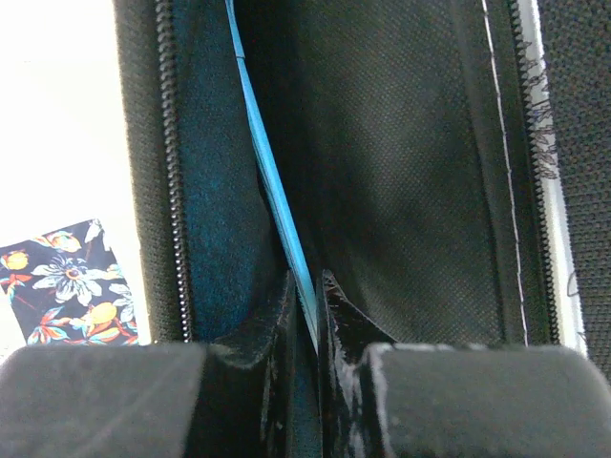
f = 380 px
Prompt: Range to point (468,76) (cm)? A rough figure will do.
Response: 10 cm

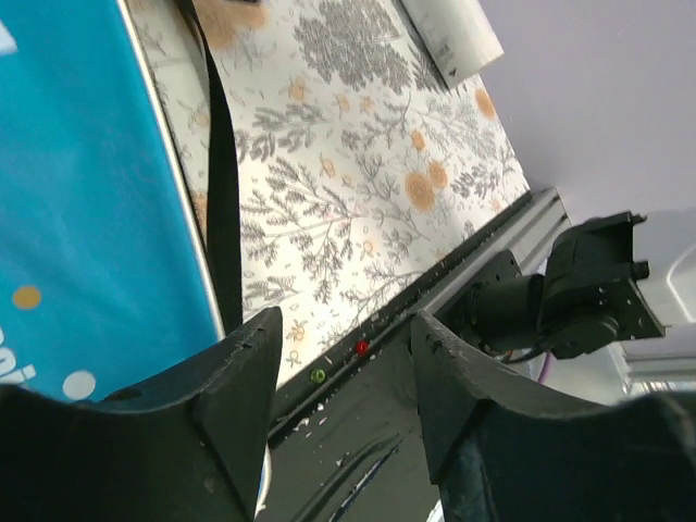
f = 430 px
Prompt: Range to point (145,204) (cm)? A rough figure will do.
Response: 20 cm

